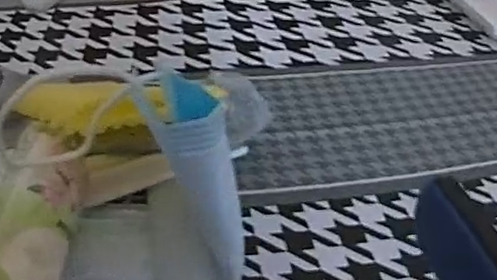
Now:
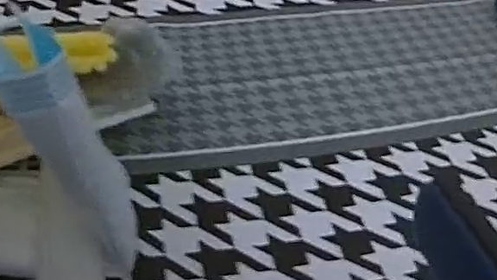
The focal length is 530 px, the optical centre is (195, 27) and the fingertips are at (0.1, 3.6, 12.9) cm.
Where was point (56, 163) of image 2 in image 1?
[203, 194]
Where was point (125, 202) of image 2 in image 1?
[240, 232]
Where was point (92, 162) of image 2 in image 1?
[231, 194]
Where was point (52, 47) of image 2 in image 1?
[204, 98]
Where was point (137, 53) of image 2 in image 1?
[233, 103]
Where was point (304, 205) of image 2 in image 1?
[374, 234]
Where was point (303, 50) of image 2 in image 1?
[363, 102]
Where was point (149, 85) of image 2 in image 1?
[243, 132]
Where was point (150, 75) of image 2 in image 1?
[244, 123]
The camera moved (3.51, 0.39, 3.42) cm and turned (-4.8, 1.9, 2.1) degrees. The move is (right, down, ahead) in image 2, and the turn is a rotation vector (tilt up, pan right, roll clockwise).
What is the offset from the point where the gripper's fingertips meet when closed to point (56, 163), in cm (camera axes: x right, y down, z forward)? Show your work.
In image 1: (203, 194)
Lens distortion: small
Without the rotation = (203, 194) rotated by (4.8, -1.9, -2.1) degrees = (191, 146)
Parallax in x = 191 - 56 = 135 px
Pixels from centre = 191 - 195 = -4 px
Depth = (focal length * move right - pixels from centre * move ahead) / parallax = (530 * 3.51 - (-4) * 3.42) / 135 = (1860.3 - (-13.68)) / 135 = 1873.98 / 135 = 13.9 cm
Right of the camera ≈ -3.8 cm
Down from the camera ≈ 3.7 cm
From the fingertips = (right, down, depth) - fingertips = (-3.8, 3.7, 13.9) - (0.1, 3.6, 12.9) = (-3.9, 0.1, 1.0) cm
Is that point where the fingertips would close? maybe
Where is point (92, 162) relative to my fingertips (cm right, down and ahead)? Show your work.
In image 1: (231, 194)
Lens distortion: small
Without the rotation = (231, 194) rotated by (4.8, -1.9, -2.1) degrees = (218, 145)
Parallax in x = 218 - 92 = 126 px
Pixels from centre = 218 - 195 = 23 px
Depth = (focal length * move right - pixels from centre * move ahead) / parallax = (530 * 3.51 - 23 * 3.42) / 126 = (1860.3 - 78.66) / 126 = 1781.64 / 126 = 14.1 cm
Right of the camera = (x - centre x) * depth / focal length = (92 - 195) * 14.1 / 530 = -2.7 cm
Down from the camera = (y - centre y) * depth / focal length = (162 - 27) * 14.1 / 530 = 3.6 cm
From the fingertips = (right, down, depth) - fingertips = (-2.7, 3.6, 14.1) - (0.1, 3.6, 12.9) = (-2.8, 0.0, 1.2) cm
Is that point where the fingertips would close? maybe
